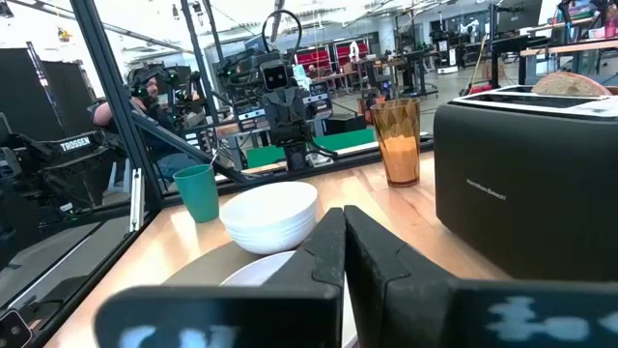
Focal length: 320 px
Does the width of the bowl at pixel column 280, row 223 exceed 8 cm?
yes
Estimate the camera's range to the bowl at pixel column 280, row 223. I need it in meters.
0.418 m
